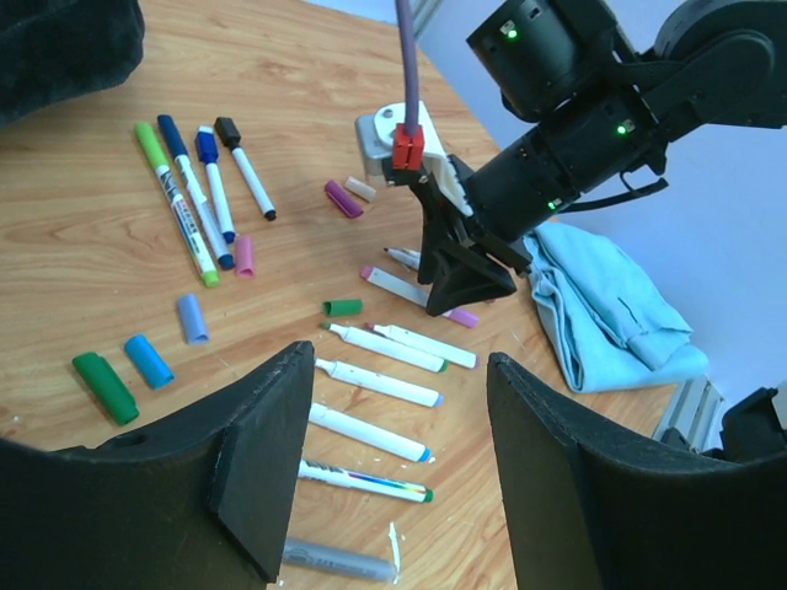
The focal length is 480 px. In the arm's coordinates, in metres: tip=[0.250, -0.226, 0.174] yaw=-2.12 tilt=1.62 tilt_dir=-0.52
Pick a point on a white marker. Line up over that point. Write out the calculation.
White marker: pixel (324, 417)
Where the gripper would land: (233, 513)
Error right in the image ~ 0.039 m
Error up in the image ~ 0.066 m
Image right, in the arm's axes = (cos(yaw), sin(yaw)) = (cos(-2.12), sin(-2.12)) = (-0.522, -0.853)
Image up, in the arm's axes = (-sin(yaw), cos(yaw)) = (0.853, -0.522)
Move = error right * image right + error up * image up = 0.039 * (-0.522, -0.853) + 0.066 * (0.853, -0.522) = (0.036, -0.068) m
Target = tip + move = (0.250, -0.226) + (0.036, -0.068) = (0.286, -0.294) m
Length of the move = sqrt(0.036**2 + (-0.068)**2) = 0.077 m
Lined up before the move (within 0.02 m)? 0.077 >= 0.02, so no
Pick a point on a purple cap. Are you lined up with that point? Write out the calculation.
Purple cap: pixel (335, 191)
Where the gripper would land: (233, 513)
Error right in the image ~ 0.015 m
Error up in the image ~ 0.286 m
Image right, in the arm's axes = (cos(yaw), sin(yaw)) = (cos(-2.12), sin(-2.12)) = (-0.522, -0.853)
Image up, in the arm's axes = (-sin(yaw), cos(yaw)) = (0.853, -0.522)
Move = error right * image right + error up * image up = 0.015 * (-0.522, -0.853) + 0.286 * (0.853, -0.522) = (0.236, -0.162) m
Target = tip + move = (0.250, -0.226) + (0.236, -0.162) = (0.486, -0.388) m
Length of the move = sqrt(0.236**2 + (-0.162)**2) = 0.286 m
Lined up (within 0.02 m)? 0.286 >= 0.02, so no
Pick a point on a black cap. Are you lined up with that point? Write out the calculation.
Black cap: pixel (228, 132)
Where the gripper would land: (233, 513)
Error right in the image ~ -0.087 m
Error up in the image ~ 0.282 m
Image right, in the arm's axes = (cos(yaw), sin(yaw)) = (cos(-2.12), sin(-2.12)) = (-0.522, -0.853)
Image up, in the arm's axes = (-sin(yaw), cos(yaw)) = (0.853, -0.522)
Move = error right * image right + error up * image up = -0.087 * (-0.522, -0.853) + 0.282 * (0.853, -0.522) = (0.286, -0.073) m
Target = tip + move = (0.250, -0.226) + (0.286, -0.073) = (0.536, -0.299) m
Length of the move = sqrt(0.286**2 + (-0.073)**2) = 0.295 m
Lined up (within 0.02 m)? 0.295 >= 0.02, so no
